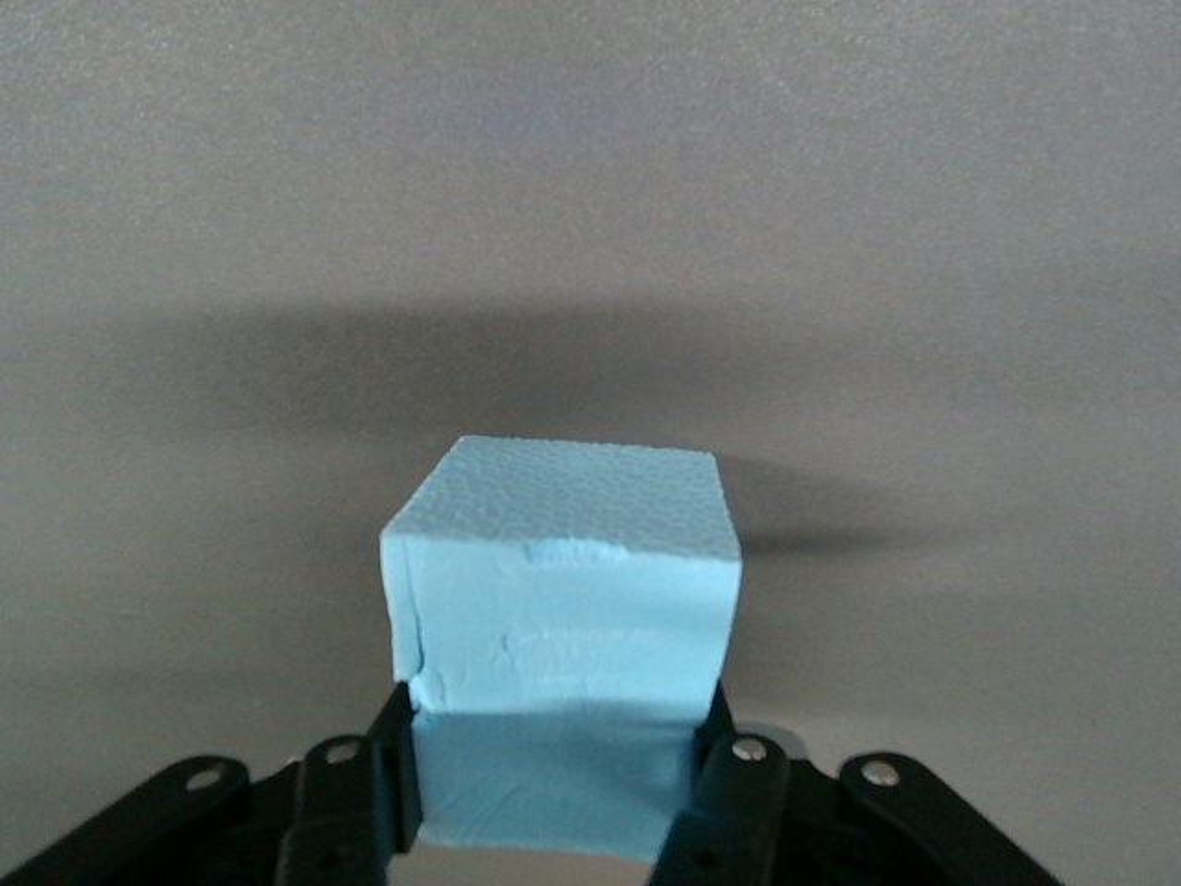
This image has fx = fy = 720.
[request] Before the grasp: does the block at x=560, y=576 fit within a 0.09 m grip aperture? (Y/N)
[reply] Y
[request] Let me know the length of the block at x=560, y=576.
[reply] 0.079 m
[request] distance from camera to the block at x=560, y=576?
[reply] 0.115 m
